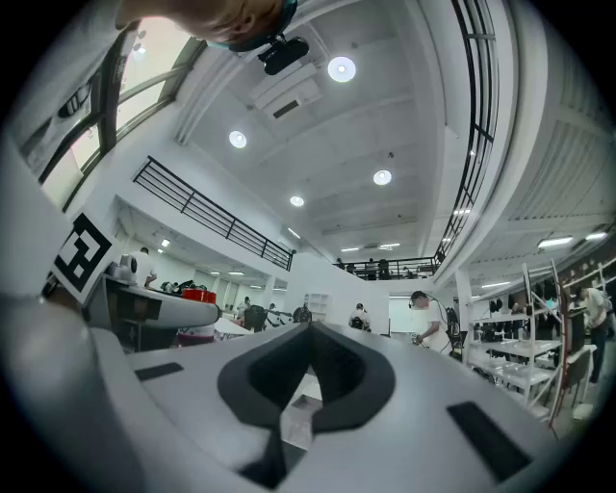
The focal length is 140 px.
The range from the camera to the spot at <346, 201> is 247 in.
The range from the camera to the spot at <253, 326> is 115 in.
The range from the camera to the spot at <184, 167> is 131 in.
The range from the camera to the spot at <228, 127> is 141 in.
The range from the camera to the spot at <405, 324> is 205 in.
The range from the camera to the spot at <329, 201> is 253 in.
